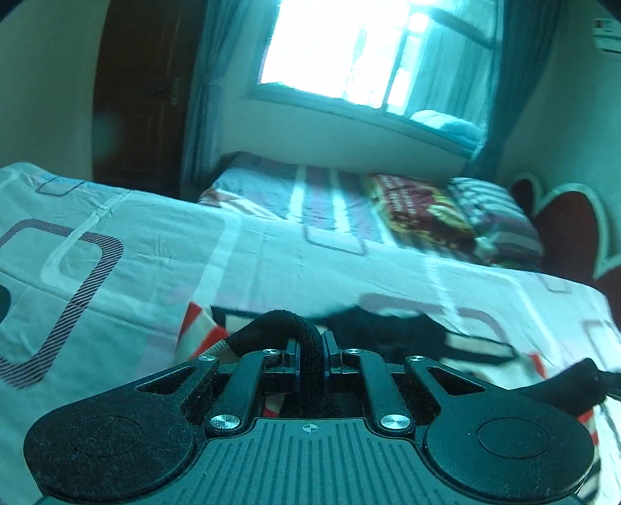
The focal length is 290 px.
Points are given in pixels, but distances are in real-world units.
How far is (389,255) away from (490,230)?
45.33 inches

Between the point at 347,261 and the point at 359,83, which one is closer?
the point at 347,261

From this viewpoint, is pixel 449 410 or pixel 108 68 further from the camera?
pixel 108 68

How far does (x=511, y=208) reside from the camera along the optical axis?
1361 mm

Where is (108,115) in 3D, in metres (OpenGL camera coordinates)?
(-1.499, 1.134, -1.529)

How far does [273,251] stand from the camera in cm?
41.8

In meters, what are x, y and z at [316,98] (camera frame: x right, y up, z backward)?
(0.036, 1.070, -1.604)

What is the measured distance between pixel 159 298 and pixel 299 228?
265 mm

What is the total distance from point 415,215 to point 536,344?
3.092ft

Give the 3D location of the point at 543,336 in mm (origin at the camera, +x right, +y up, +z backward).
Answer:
(422, -123, -391)

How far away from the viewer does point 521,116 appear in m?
1.46

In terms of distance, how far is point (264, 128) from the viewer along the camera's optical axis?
1.69 meters

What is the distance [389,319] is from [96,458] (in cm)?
34.0

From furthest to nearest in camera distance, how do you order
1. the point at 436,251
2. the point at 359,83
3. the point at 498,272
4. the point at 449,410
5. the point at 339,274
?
the point at 359,83 → the point at 436,251 → the point at 498,272 → the point at 339,274 → the point at 449,410

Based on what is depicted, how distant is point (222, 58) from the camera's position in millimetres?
1311

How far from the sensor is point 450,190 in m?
1.67

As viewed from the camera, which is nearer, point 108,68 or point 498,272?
point 498,272

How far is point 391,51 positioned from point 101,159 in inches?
89.94

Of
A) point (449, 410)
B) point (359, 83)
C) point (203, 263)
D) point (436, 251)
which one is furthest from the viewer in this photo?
point (359, 83)

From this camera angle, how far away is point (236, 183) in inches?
51.06

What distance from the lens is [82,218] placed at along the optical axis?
36.0cm

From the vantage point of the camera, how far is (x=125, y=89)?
56.56 inches

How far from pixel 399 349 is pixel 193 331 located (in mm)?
216
